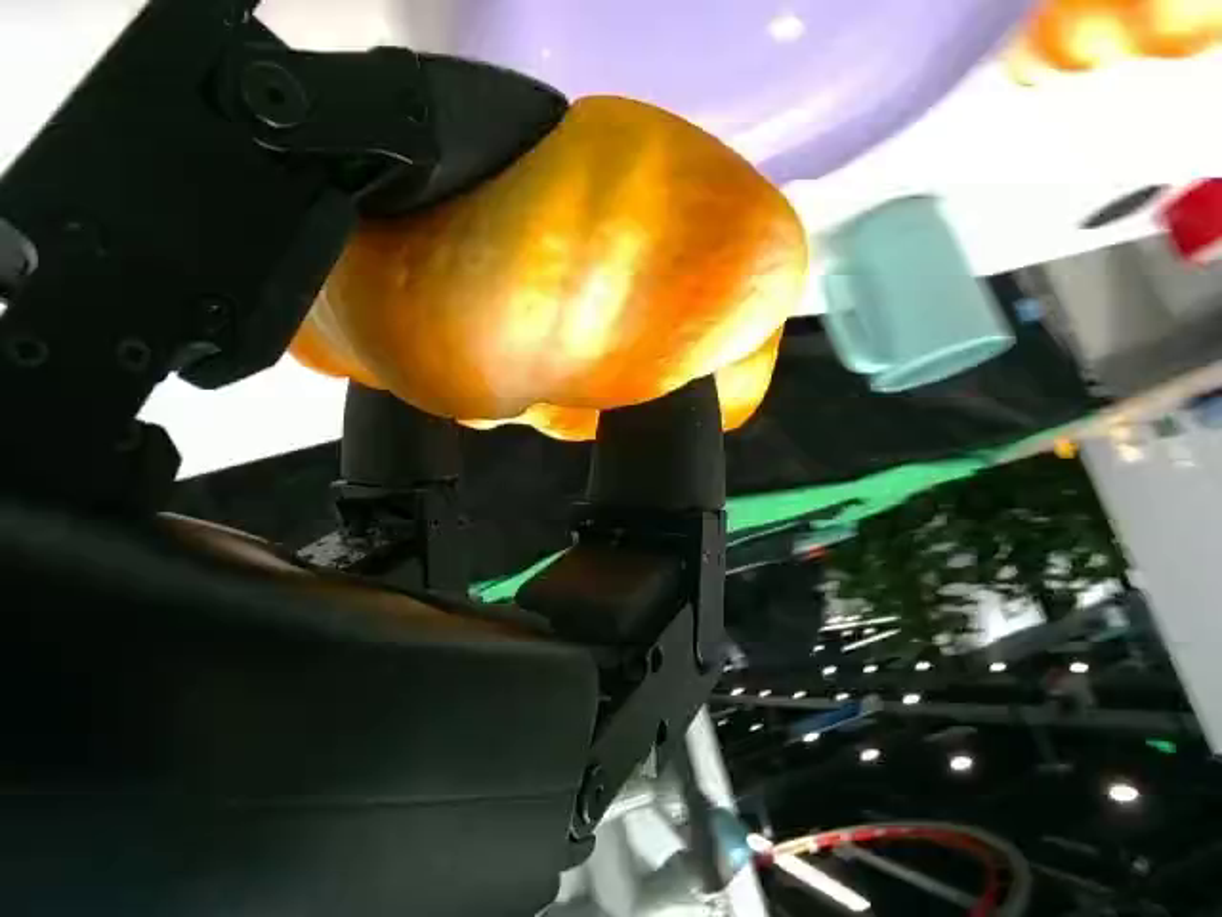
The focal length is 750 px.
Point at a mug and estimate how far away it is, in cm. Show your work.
Location: (909, 319)
Edges: (861, 214), (942, 376)
Apparent size = √((942 − 861)² + (376 − 214)²) = 181 px
True size ≈ 10.7 cm
Distance from the camera = focal length × true size / apparent size = 750 × 10.7 / 181 = 44.3 cm
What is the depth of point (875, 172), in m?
0.380
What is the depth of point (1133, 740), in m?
3.132
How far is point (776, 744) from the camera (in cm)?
359.5
